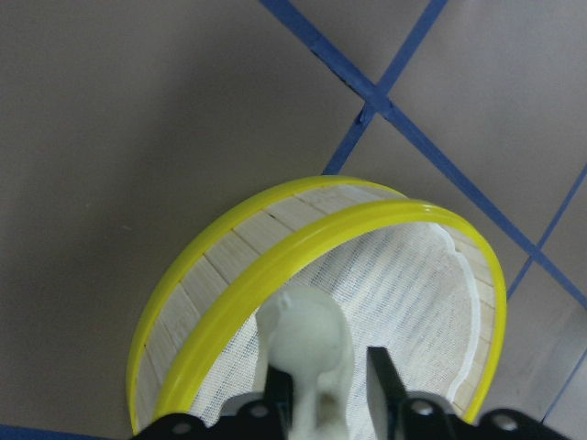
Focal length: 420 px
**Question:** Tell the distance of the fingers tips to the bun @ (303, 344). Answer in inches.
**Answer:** 0.8 inches

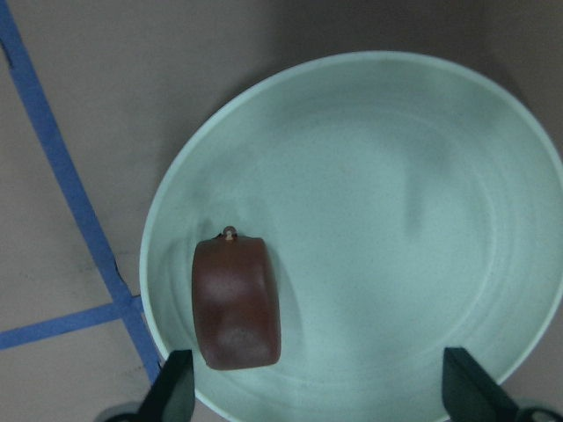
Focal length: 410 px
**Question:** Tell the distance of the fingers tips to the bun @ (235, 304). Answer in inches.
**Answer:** 1.5 inches

